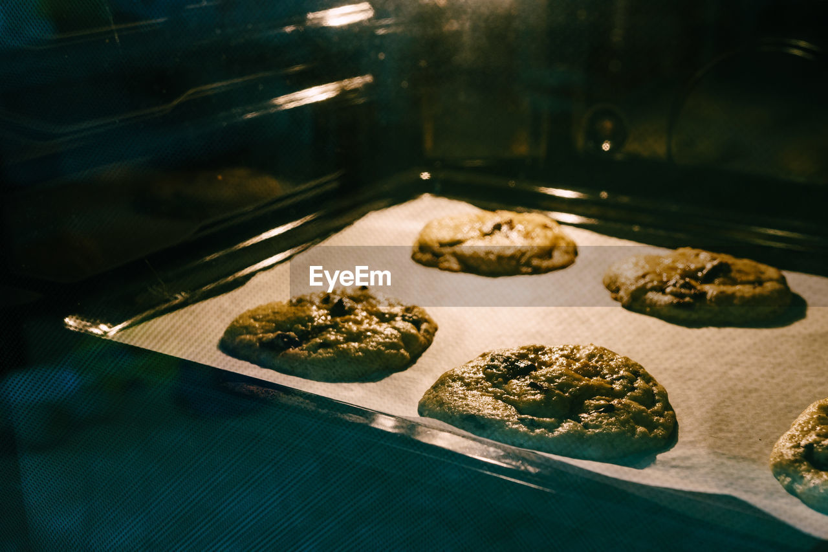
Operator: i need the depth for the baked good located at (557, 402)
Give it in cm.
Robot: 40.5 centimetres
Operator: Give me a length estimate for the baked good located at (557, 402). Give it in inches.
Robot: 3.7 inches
